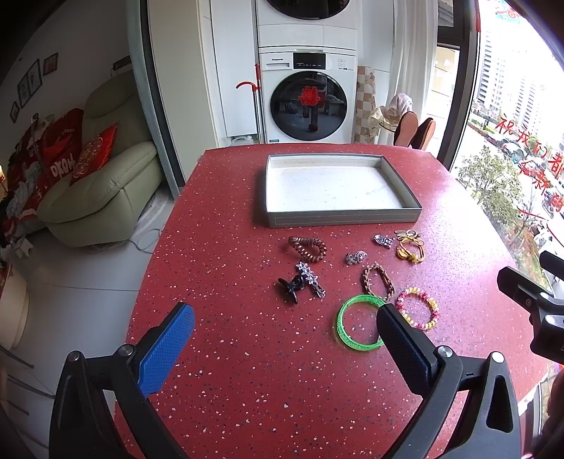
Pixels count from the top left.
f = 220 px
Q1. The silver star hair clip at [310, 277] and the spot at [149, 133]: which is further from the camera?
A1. The farther one is the spot at [149, 133].

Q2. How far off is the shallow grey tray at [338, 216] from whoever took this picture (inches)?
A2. Depth: 13.7 inches.

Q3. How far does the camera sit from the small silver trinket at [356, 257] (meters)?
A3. I'd estimate 0.307 meters.

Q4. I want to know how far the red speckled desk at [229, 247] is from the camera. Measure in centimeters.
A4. It's roughly 34.4 centimeters from the lens.

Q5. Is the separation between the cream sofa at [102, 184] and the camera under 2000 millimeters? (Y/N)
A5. Y

